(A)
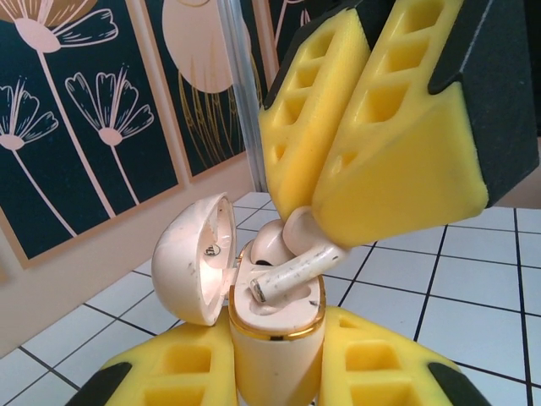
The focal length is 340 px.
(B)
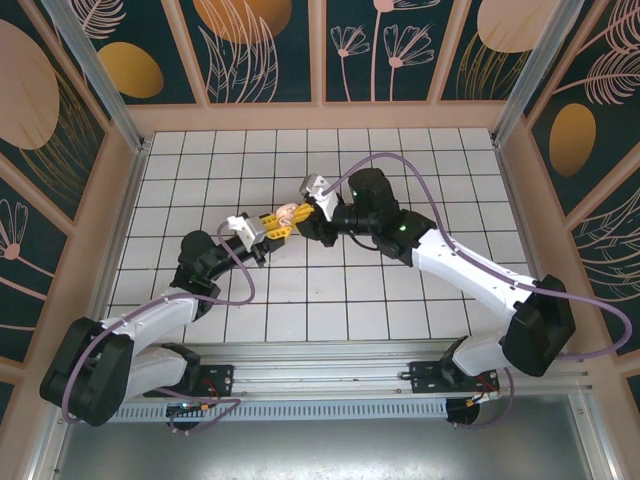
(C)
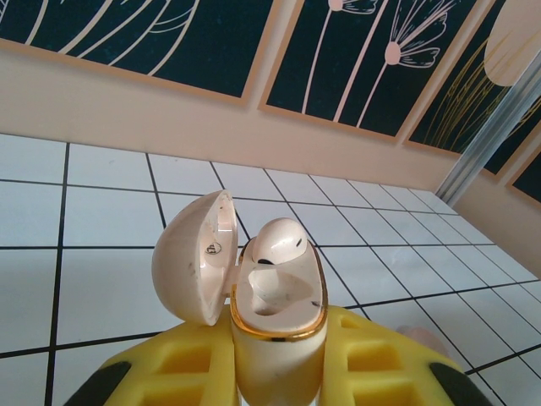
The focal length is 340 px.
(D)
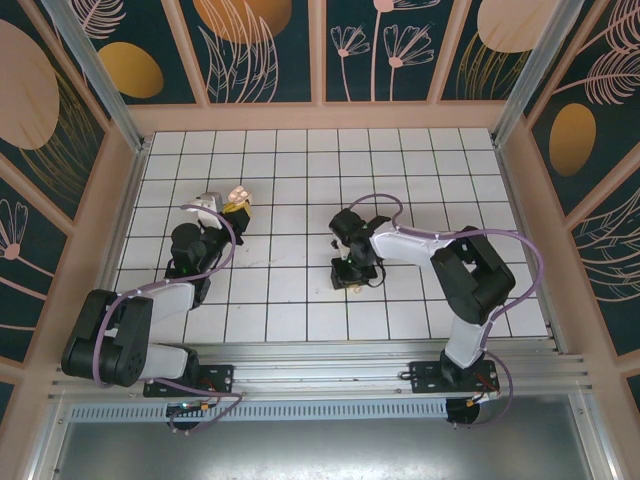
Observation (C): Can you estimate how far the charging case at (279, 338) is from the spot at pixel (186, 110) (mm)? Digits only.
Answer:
457
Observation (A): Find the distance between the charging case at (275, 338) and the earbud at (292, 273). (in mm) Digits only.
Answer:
16
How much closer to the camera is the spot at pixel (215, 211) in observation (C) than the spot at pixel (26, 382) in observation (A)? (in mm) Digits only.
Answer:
328
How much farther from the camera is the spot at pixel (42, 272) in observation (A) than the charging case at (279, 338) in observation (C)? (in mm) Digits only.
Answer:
438
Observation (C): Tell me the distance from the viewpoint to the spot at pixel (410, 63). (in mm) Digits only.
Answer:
582
